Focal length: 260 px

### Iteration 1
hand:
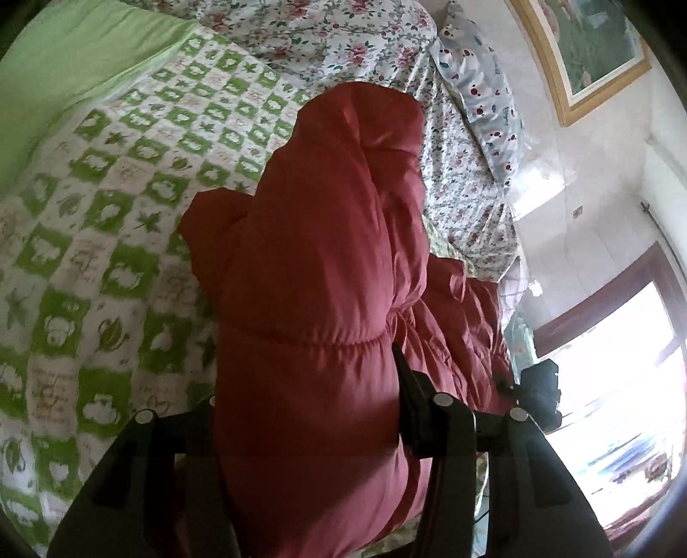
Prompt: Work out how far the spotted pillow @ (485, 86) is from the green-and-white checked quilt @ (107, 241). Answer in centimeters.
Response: My estimate is 75.8 cm.

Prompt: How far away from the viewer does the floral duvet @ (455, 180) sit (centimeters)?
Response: Depth: 69.2 cm.

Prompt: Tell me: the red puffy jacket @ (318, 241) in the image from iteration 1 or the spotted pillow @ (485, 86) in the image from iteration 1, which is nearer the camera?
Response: I'd say the red puffy jacket.


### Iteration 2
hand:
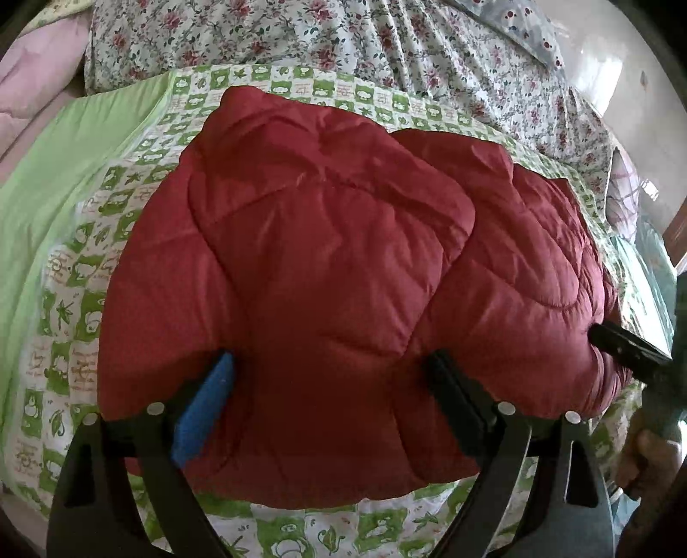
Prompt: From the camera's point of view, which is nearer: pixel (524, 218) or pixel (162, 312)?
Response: pixel (162, 312)

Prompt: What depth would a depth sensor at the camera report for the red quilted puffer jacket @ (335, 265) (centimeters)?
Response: The depth is 10.5 cm.

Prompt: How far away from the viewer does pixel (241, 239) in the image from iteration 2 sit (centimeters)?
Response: Roughly 10.8 cm from the viewpoint.

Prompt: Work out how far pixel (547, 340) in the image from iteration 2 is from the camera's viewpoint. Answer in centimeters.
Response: Roughly 10.1 cm from the viewpoint.

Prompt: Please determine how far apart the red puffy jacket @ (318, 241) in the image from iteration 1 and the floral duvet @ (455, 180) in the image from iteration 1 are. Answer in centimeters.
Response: Straight line: 77.0 cm.

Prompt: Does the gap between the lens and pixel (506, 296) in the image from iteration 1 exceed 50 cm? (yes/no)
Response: Yes

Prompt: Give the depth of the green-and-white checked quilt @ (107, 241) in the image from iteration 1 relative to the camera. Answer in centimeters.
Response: Maybe 14.5 cm.

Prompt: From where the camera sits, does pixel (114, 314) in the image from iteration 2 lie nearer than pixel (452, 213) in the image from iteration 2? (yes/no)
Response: Yes

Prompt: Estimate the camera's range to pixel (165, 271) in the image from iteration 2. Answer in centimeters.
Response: Roughly 9.9 cm from the viewpoint.

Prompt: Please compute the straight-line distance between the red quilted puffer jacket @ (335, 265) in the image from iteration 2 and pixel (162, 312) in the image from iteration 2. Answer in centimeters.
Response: Roughly 7.4 cm.

